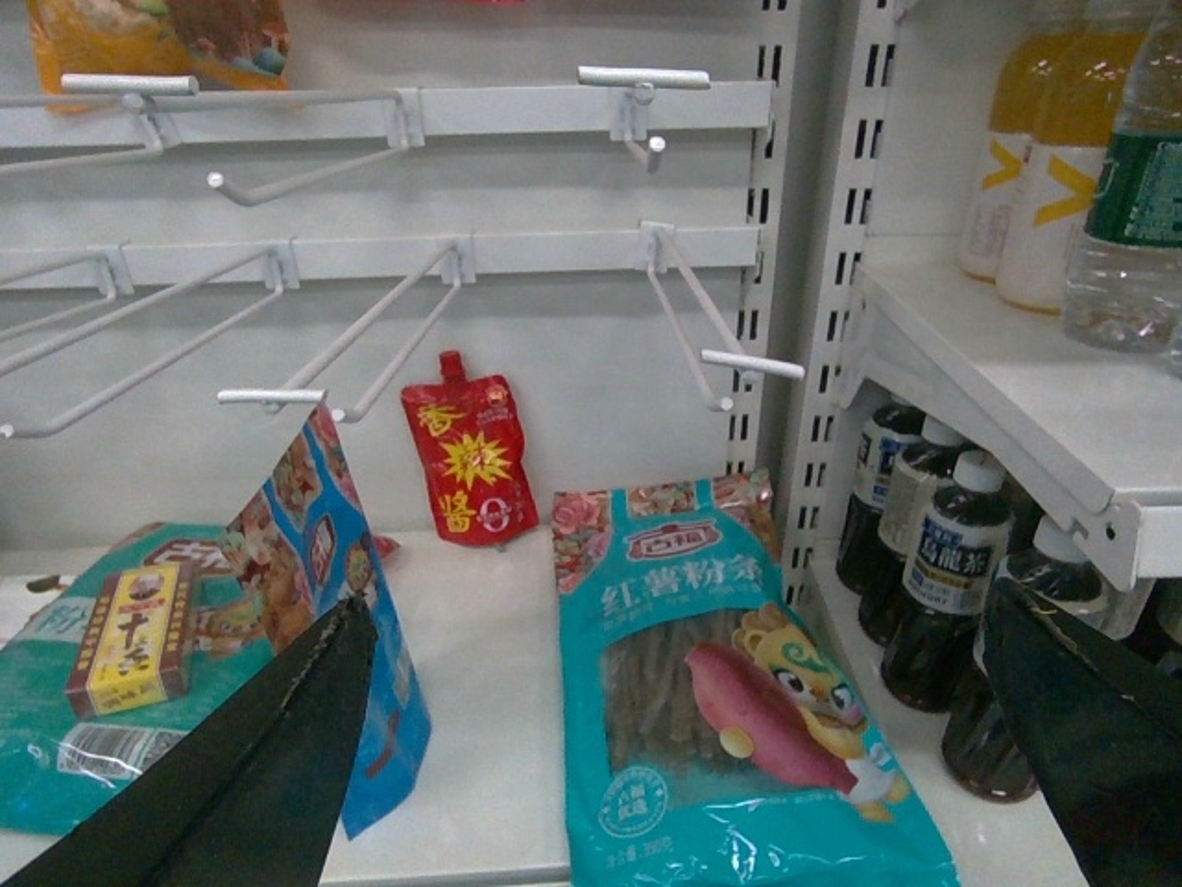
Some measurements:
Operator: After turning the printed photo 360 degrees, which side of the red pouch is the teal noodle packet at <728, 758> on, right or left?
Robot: Right
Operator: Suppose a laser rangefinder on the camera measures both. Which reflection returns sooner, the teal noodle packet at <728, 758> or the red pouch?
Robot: The teal noodle packet
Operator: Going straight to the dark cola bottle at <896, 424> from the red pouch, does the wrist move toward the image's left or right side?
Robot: Right
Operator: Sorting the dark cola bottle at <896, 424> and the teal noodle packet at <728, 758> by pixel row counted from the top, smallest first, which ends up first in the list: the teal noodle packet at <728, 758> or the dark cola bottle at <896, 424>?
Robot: The dark cola bottle
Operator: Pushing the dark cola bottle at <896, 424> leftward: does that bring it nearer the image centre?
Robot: Yes
